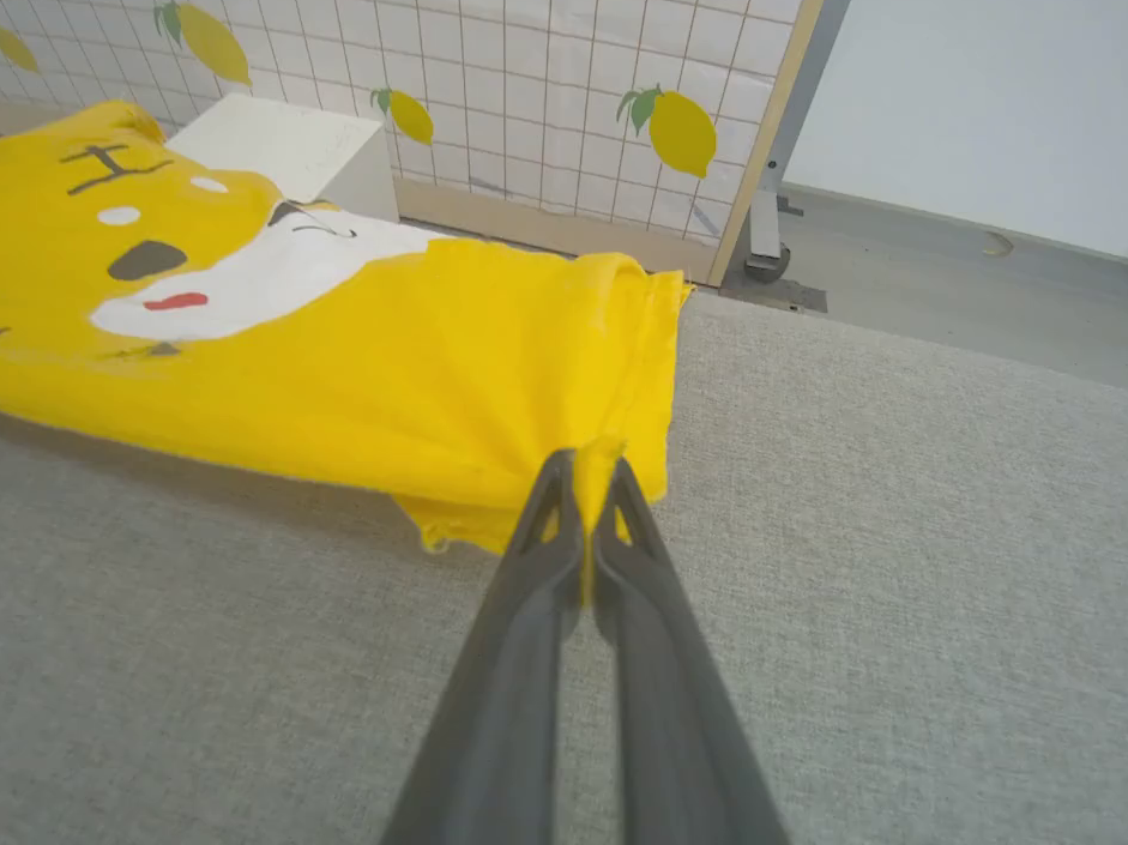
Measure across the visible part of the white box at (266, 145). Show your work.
Real size ≈ 25.3 cm
Endpoints: (181, 128), (390, 171)
Size in pixels = √((390 − 181)² + (171 − 128)²) = 213 px
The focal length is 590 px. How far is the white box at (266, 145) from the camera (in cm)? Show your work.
Depth = focal length × real size ÷ size in pixels = 590 × 25.3 ÷ 213 = 70.1 cm
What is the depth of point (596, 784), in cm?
14.4
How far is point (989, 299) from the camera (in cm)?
86.5
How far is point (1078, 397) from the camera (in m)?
0.265
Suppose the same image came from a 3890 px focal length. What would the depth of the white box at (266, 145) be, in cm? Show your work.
Depth = focal length × real size ÷ size in pixels = 3890 × 25.3 ÷ 213 = 462.1 cm
